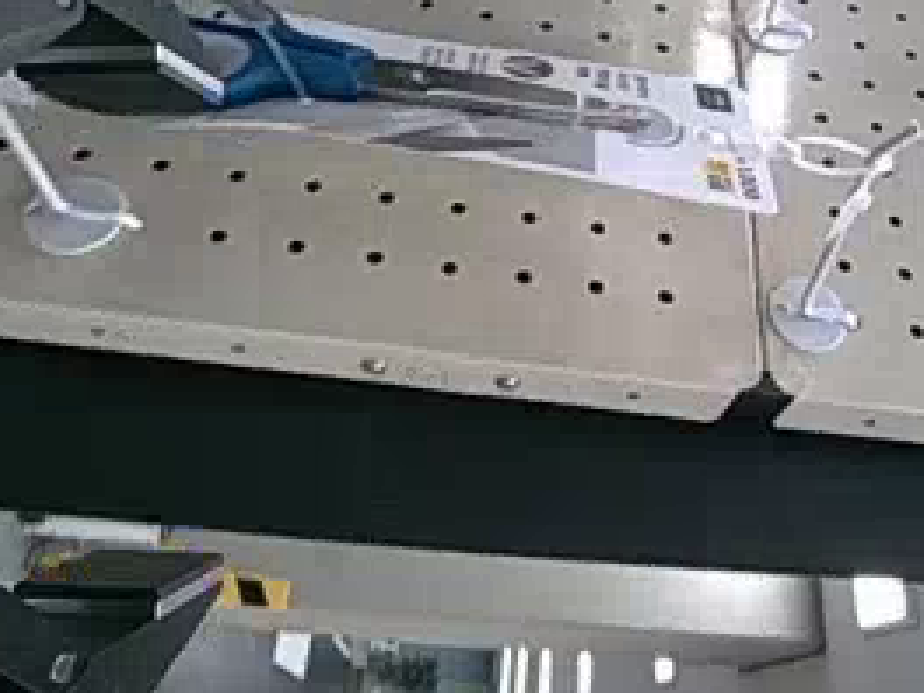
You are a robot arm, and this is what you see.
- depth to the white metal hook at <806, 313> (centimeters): 31
